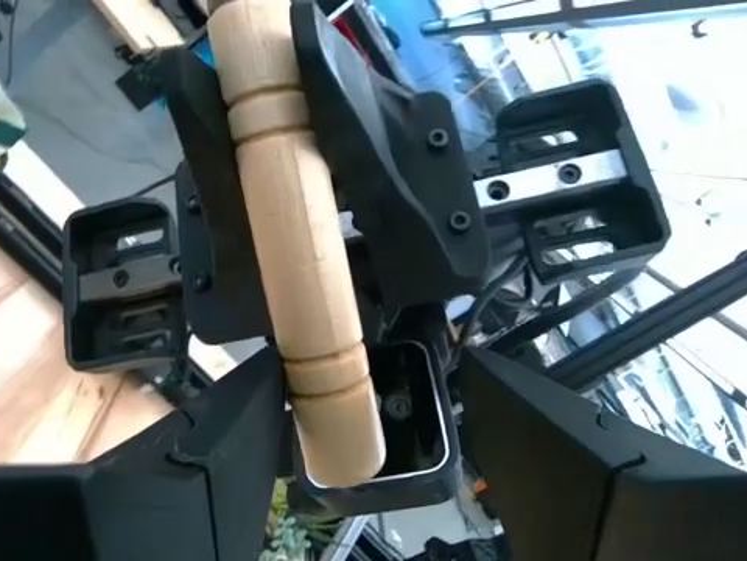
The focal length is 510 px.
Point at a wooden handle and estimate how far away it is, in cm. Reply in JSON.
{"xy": [287, 186], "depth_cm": 9.1}
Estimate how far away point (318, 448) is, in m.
0.099
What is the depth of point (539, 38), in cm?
413.7
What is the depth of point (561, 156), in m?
0.162
